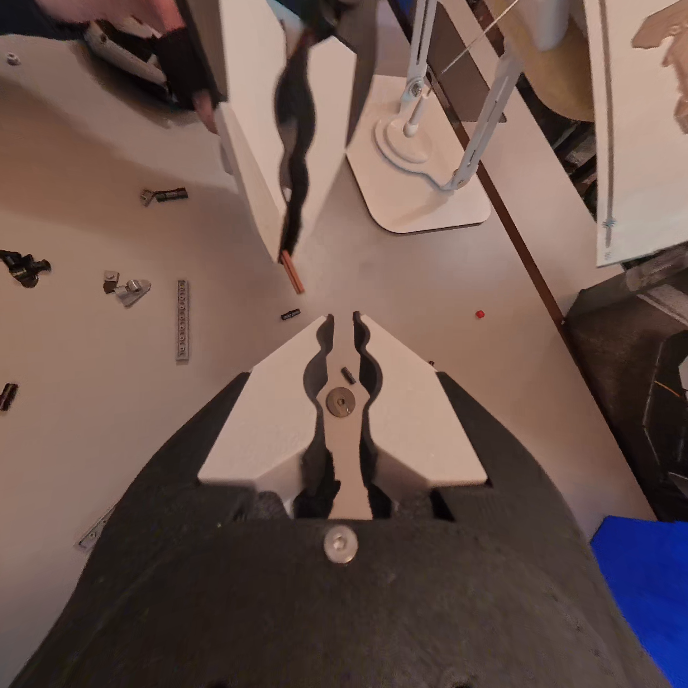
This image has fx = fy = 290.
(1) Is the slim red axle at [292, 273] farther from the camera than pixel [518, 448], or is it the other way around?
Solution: slim red axle at [292, 273]
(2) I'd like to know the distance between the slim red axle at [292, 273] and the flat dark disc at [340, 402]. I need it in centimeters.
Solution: 12.1
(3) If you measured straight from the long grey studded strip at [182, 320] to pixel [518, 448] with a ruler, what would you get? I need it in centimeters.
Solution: 22.3
